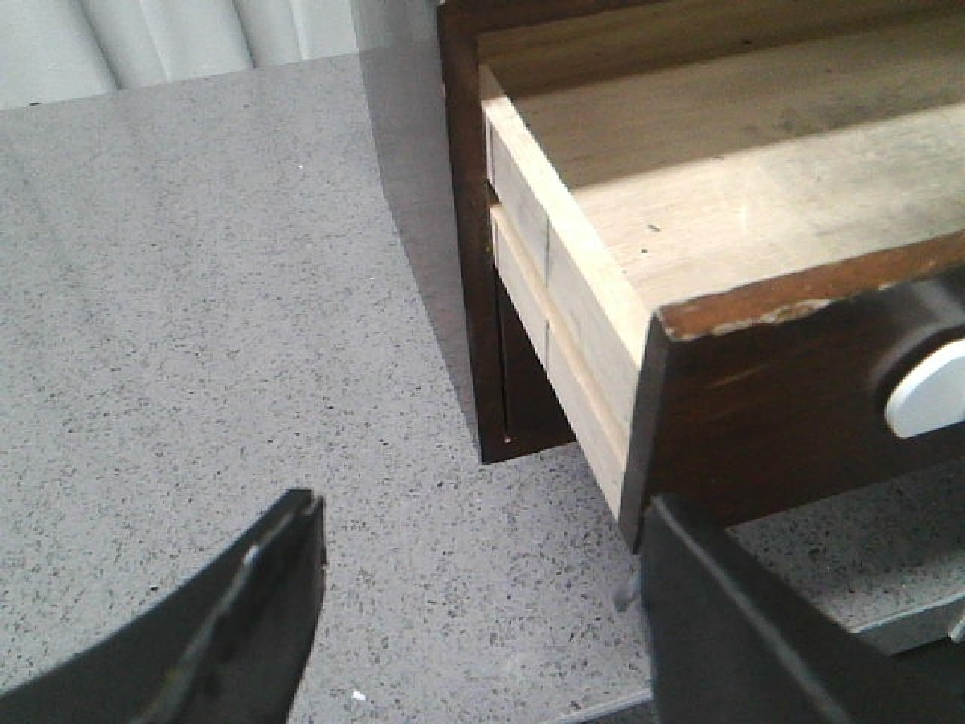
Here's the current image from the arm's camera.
Operator: Depth to the drawer located at (726, 181), please. Give it in m.
Robot: It's 0.30 meters away.
Operator: Where's the drawer located at (726, 181) relative to the claw, left or right?
Robot: Right, I think.
Operator: From what the wrist cam shows, up or down to be dead-on the drawer located at (726, 181)?
Robot: Up from the camera's view.
